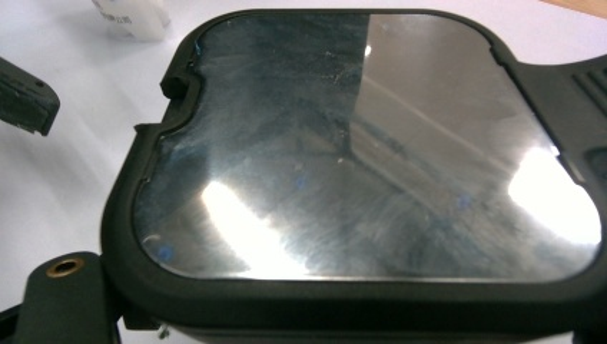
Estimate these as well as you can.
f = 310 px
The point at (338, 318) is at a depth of 6.0 centimetres.
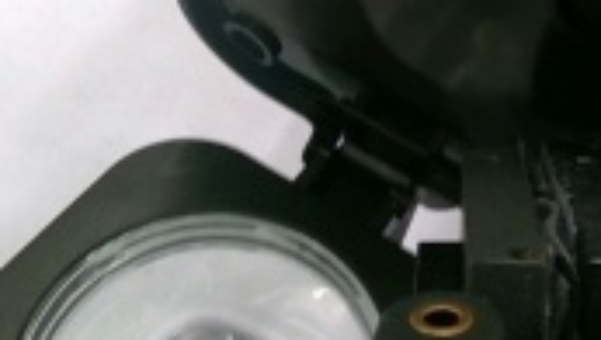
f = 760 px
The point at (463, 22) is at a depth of 11.4 centimetres.
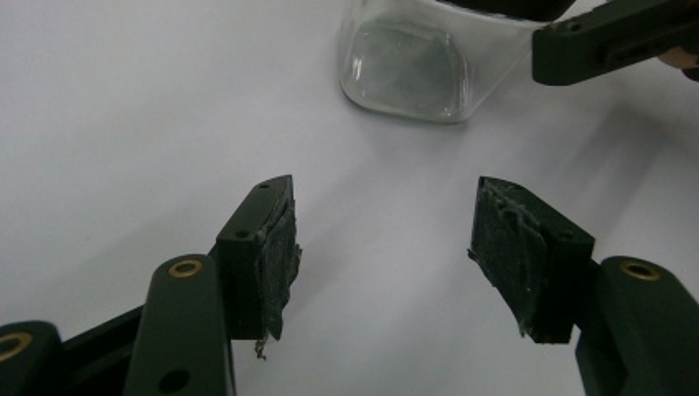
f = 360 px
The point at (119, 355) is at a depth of 6.1 centimetres.
